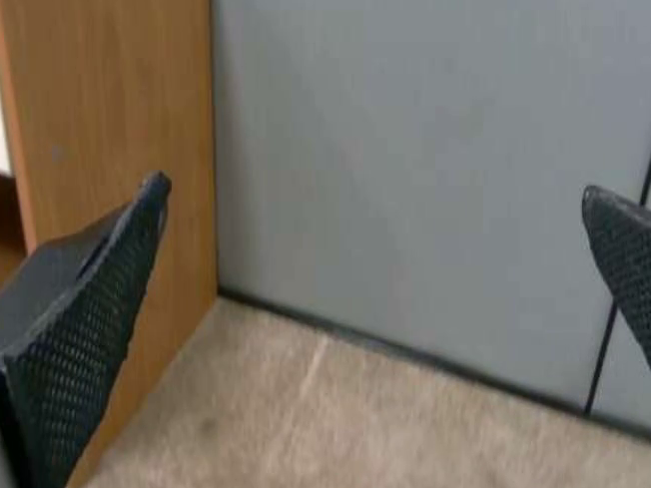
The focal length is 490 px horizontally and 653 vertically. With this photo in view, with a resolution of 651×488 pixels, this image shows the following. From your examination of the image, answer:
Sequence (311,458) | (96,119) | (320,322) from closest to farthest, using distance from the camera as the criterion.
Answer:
1. (96,119)
2. (311,458)
3. (320,322)

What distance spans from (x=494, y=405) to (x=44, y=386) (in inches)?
25.26

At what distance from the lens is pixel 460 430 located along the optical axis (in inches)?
24.15

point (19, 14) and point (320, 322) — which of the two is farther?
point (320, 322)

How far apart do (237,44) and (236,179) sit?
0.483ft

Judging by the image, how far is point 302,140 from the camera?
65.5 centimetres

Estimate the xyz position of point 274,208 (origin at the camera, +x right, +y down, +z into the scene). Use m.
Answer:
(-0.074, -0.040, 0.707)

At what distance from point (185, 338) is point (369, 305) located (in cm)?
26.8

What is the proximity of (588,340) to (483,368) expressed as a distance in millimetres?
135

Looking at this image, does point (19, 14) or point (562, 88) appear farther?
point (562, 88)

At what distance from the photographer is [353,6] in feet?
1.873

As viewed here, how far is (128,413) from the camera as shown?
601 mm

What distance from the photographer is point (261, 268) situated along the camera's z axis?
75.2cm

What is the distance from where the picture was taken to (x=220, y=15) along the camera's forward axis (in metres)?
0.639

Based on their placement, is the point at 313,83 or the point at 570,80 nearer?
the point at 570,80

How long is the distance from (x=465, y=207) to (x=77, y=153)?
0.431m

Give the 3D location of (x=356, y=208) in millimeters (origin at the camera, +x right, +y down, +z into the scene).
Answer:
(43, -37, 657)

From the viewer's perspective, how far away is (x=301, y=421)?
616mm

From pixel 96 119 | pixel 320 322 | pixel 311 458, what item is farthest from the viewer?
pixel 320 322

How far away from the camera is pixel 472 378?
67.6 cm

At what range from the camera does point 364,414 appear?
2.057ft

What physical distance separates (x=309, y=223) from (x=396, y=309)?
154 mm

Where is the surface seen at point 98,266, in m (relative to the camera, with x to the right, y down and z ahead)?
(-0.041, 0.003, 0.090)
